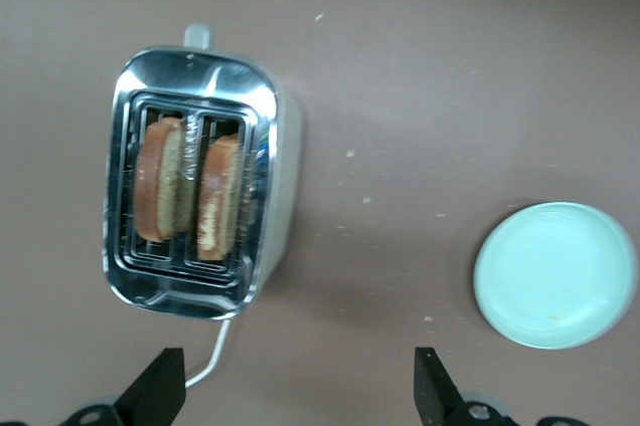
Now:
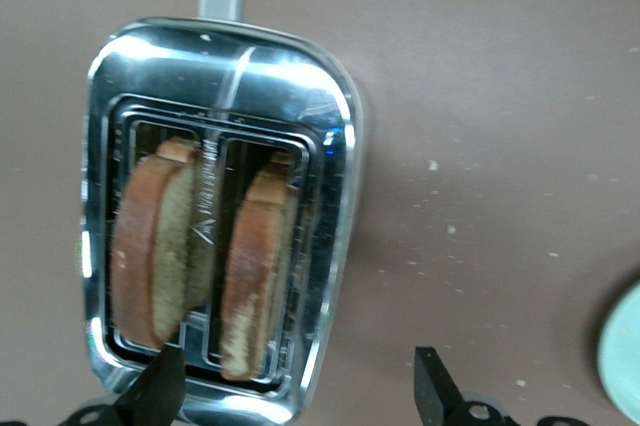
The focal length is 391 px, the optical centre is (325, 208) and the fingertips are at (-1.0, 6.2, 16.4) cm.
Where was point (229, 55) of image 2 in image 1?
[204, 66]
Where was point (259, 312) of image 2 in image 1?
[222, 202]
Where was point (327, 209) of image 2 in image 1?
[263, 154]
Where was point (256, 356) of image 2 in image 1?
[220, 233]
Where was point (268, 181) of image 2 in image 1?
[226, 139]
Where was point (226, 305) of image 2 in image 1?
[202, 200]
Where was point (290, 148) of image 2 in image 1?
[239, 119]
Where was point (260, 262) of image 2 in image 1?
[221, 174]
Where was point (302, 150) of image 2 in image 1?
[247, 120]
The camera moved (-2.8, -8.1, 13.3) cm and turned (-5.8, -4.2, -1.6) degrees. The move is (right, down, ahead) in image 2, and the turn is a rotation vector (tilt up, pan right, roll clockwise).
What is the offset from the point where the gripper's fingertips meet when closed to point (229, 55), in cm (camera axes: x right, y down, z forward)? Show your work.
Match in image 1: (204, 66)
Lens distortion: small
Corrected for the turn = (204, 66) rotated by (5.8, 4.2, 1.6) degrees = (235, 20)
Shift in y = 20 − 55 = -35 px
Pixels from centre = 20 − 208 = -188 px
Depth = (focal length × move down − pixels from centre × move ahead) / shift = (391 × (-8.1) − (-188) × 13.3) / (-35) = (-3167.1 − (-2500.4)) / (-35) = -666.7 / (-35) = 19.0 cm
Right of the camera = (x − centre x) × depth / focal length = (229 − 325) × 19.0 / 391 = -4.7 cm
Down from the camera = (y − centre y) × depth / focal length = (55 − 208) × 19.0 / 391 = -7.4 cm
From the fingertips = (right, down, depth) − fingertips = (-4.7, -7.4, 19.0) − (-1.0, 6.2, 16.4) = (-3.7, -13.6, 2.6) cm
Between the fingers? no
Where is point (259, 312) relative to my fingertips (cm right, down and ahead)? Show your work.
Match in image 1: (222, 202)
Lens distortion: small
Corrected for the turn = (222, 202) rotated by (5.8, 4.2, 1.6) degrees = (252, 160)
Shift in y = 160 − 312 = -152 px
Pixels from centre = 160 − 208 = -48 px
Depth = (focal length × move down − pixels from centre × move ahead) / shift = (391 × (-8.1) − (-48) × 13.3) / (-152) = (-3167.1 − (-638.4)) / (-152) = -2528.7 / (-152) = 16.6 cm
Right of the camera = (x − centre x) × depth / focal length = (259 − 325) × 16.6 / 391 = -2.8 cm
Down from the camera = (y − centre y) × depth / focal length = (312 − 208) × 16.6 / 391 = 4.4 cm
From the fingertips = (right, down, depth) − fingertips = (-2.8, 4.4, 16.6) − (-1.0, 6.2, 16.4) = (-1.8, -1.8, 0.2) cm
Between the fingers? maybe
